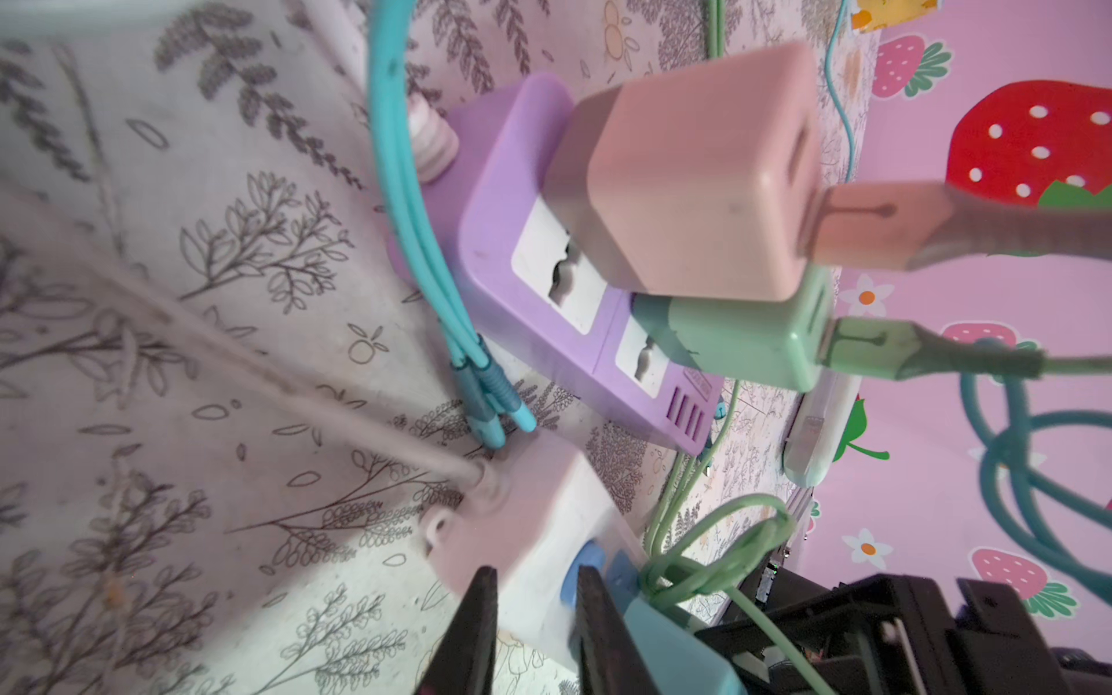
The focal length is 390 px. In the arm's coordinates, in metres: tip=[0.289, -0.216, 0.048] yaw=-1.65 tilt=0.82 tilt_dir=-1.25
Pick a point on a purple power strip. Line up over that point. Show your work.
Purple power strip: pixel (517, 199)
Spot straight below the gripper: (478, 547)
Offset right in the image ~ 0.000 m
Offset up in the image ~ 0.085 m
Image right, in the arm's axes = (cos(yaw), sin(yaw)) = (cos(-1.65), sin(-1.65)) = (-0.079, -0.997)
Image up, in the arm's axes = (-sin(yaw), cos(yaw)) = (0.997, -0.079)
Move = offset right * image right + offset up * image up = 0.000 * (-0.079, -0.997) + 0.085 * (0.997, -0.079) = (0.085, -0.007) m
New position = tip + move = (0.289, -0.216) + (0.085, -0.007) = (0.374, -0.223) m
Distance to move = sqrt(0.085**2 + (-0.007)**2) = 0.085 m
Lined up before the move (within 0.02 m)? 0.085 >= 0.02, so no
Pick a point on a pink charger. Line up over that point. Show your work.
Pink charger: pixel (705, 175)
Spot straight below the gripper: (478, 547)
Offset right in the image ~ 0.005 m
Offset up in the image ~ 0.084 m
Image right, in the arm's axes = (cos(yaw), sin(yaw)) = (cos(-1.65), sin(-1.65)) = (-0.079, -0.997)
Image up, in the arm's axes = (-sin(yaw), cos(yaw)) = (0.997, -0.079)
Move = offset right * image right + offset up * image up = 0.005 * (-0.079, -0.997) + 0.084 * (0.997, -0.079) = (0.083, -0.012) m
New position = tip + move = (0.289, -0.216) + (0.083, -0.012) = (0.372, -0.228) m
Distance to move = sqrt(0.083**2 + (-0.012)**2) = 0.084 m
Lined up before the move (within 0.02 m)? 0.084 >= 0.02, so no
